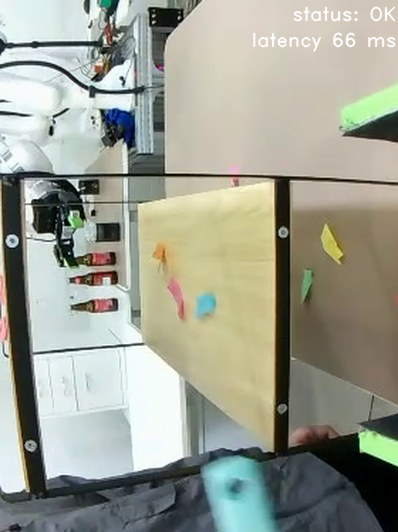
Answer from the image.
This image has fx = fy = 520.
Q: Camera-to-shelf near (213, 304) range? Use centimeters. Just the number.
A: 45.7
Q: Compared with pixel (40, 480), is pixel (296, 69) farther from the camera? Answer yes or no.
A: Yes
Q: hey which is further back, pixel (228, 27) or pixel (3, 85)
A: pixel (3, 85)
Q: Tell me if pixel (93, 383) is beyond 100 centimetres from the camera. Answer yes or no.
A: Yes
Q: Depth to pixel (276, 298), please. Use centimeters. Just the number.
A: 35.4
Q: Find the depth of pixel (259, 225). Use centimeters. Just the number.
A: 37.0
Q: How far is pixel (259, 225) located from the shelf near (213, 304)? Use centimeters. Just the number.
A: 11.2
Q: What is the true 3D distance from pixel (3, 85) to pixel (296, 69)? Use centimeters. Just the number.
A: 173.2
